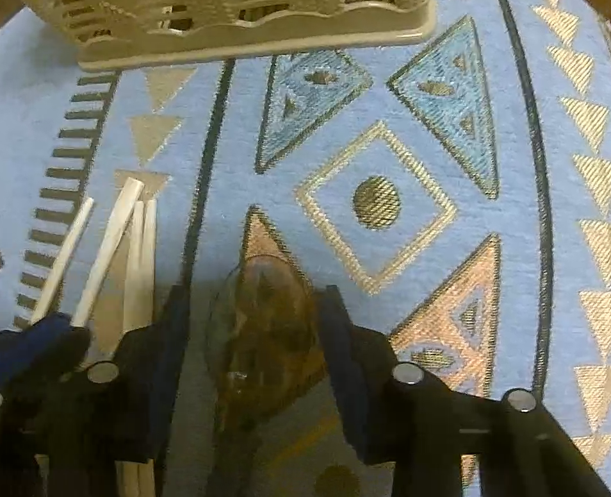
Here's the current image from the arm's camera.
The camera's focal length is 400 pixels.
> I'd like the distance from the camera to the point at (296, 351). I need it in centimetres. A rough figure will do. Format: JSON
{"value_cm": 13}
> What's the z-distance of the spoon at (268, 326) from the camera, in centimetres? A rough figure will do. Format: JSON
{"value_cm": 13}
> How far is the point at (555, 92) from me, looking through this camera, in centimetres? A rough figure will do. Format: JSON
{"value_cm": 14}
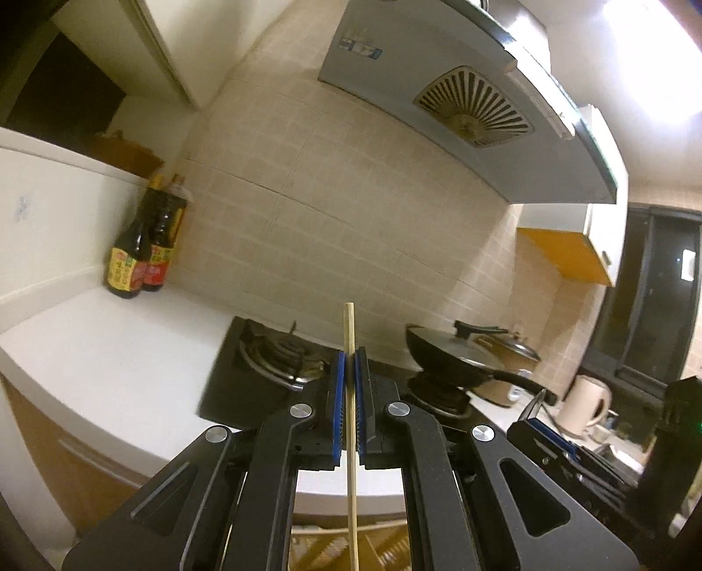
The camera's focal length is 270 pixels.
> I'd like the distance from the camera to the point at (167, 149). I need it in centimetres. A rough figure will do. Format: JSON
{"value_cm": 57}
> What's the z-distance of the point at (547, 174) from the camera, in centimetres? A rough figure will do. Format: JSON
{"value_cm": 64}
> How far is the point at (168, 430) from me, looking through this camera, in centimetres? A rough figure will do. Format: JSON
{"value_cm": 23}
